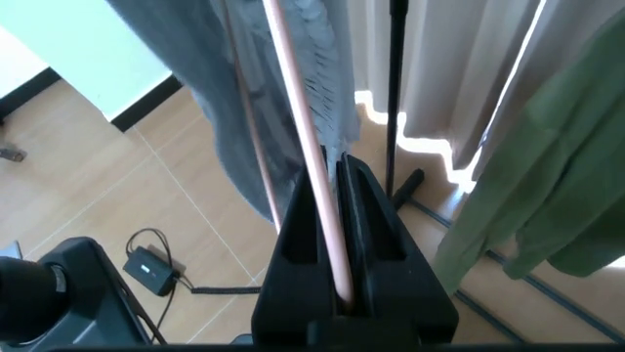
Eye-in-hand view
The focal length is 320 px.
Can you tell how far the spot at (225, 310) is from the camera? Round it.
Roughly 1.1 meters
What distance separates the spot at (84, 38) from the camera? Round it.
Roughly 1.3 meters
the depth at the spot at (143, 70)? Round it.
Roughly 1.5 meters
From the camera's viewpoint, is the spot at (26, 214) closer in than the spot at (199, 268)? True or false?
False
